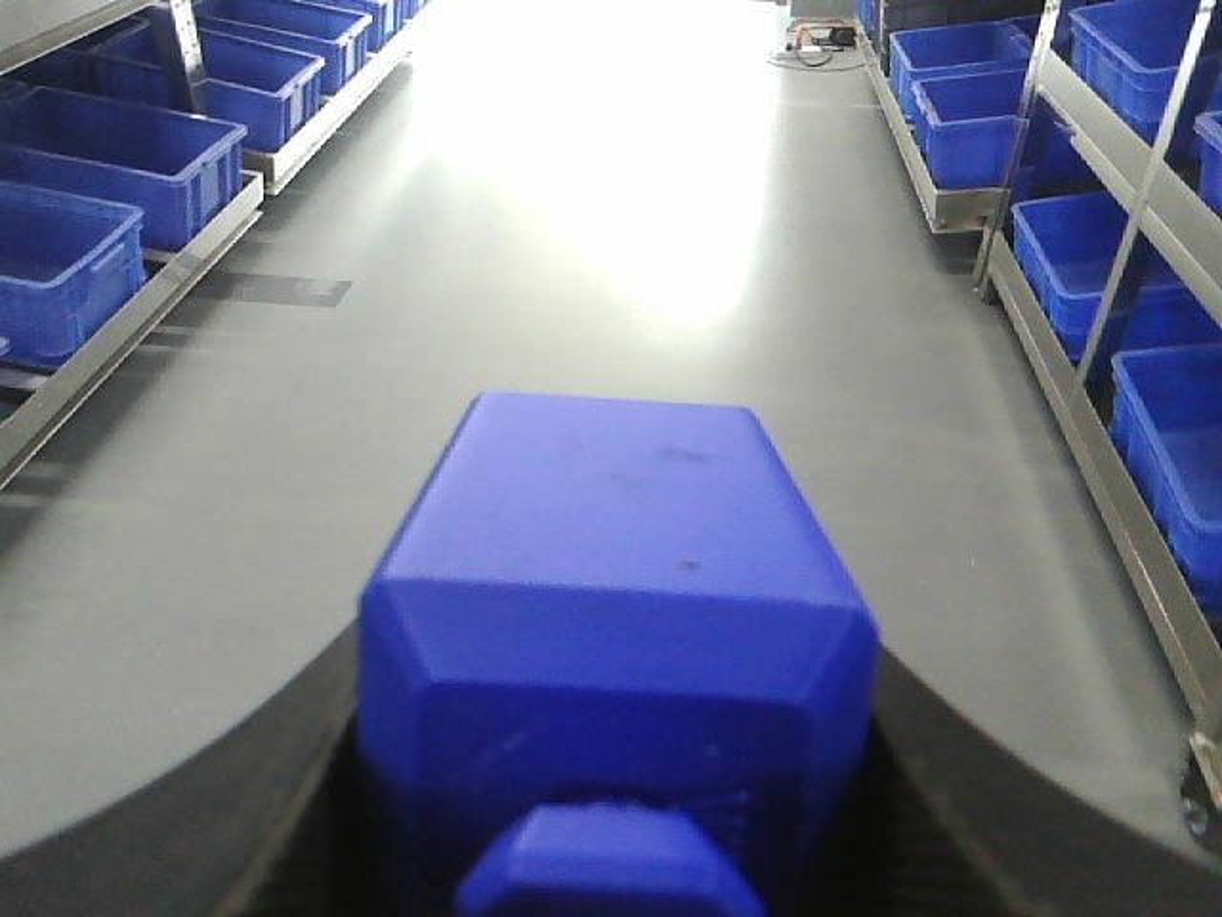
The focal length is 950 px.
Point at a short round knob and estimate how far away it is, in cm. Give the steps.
Pixel: (611, 860)
Edge pixels: (480, 859), (730, 859)
Size in pixels = 730 - 480 = 250 px
True size ≈ 1.9 cm
Distance from the camera = focal length * true size / size in pixels = 950 * 1.9 / 250 = 7.2 cm
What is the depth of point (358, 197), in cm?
275.9
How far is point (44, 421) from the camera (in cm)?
157.2
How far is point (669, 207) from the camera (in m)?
2.741
